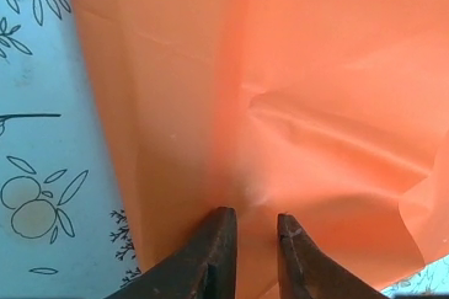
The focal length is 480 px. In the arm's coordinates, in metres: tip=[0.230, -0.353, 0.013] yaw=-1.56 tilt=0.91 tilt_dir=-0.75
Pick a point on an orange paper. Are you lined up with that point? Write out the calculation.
Orange paper: at (295, 28)
Spot straight below the gripper: (243, 216)
Gap right in the image ≈ 0.022 m
Gap up in the image ≈ 0.057 m
Image right, in the arm's axes = (cos(yaw), sin(yaw)) = (cos(-1.56), sin(-1.56)) = (0.011, -1.000)
Image up, in the arm's axes = (-sin(yaw), cos(yaw)) = (1.000, 0.011)
Move = gap right × image right + gap up × image up = 0.022 × (0.011, -1.000) + 0.057 × (1.000, 0.011) = (0.057, -0.021) m
Target = tip + move = (0.230, -0.353) + (0.057, -0.021) = (0.287, -0.374) m
Distance to move = √(0.057² + (-0.021)²) = 0.061 m
Lined up (within 0.02 m)? 0.061 ≥ 0.02, so no
